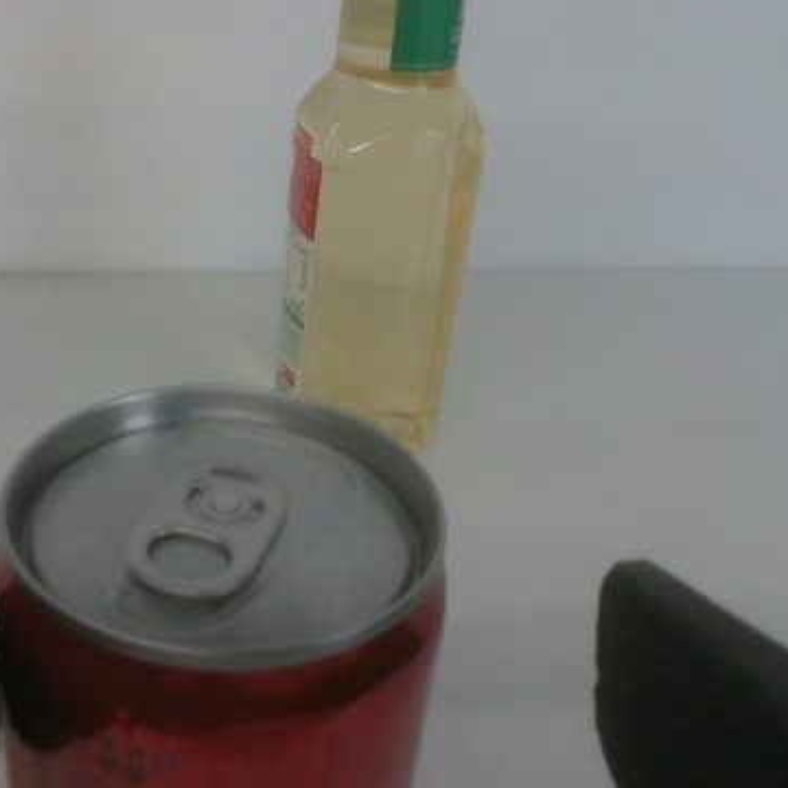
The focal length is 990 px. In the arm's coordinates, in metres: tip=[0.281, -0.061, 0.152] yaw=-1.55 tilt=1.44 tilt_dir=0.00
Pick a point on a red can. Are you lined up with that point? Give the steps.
Red can: at (222, 613)
Going straight down, the gripper lands at: (302, 652)
Error right in the image ~ -0.010 m
Error up in the image ~ -0.008 m (measured in the arm's xy plane; from this camera angle, the point appears above the landing spot)
Image right, in the arm's axes = (cos(yaw), sin(yaw)) = (cos(-1.55), sin(-1.55)) = (0.021, -1.000)
Image up, in the arm's axes = (-sin(yaw), cos(yaw)) = (1.000, 0.021)
Move = error right * image right + error up * image up = -0.010 * (0.021, -1.000) + (-0.008) * (1.000, 0.021) = (-0.008, 0.010) m
New position = tip + move = (0.281, -0.061) + (-0.008, 0.010) = (0.273, -0.051) m
Distance to move = sqrt((-0.008)**2 + 0.010**2) = 0.013 m
Lined up (within 0.02 m)? 0.013 < 0.02, so yes
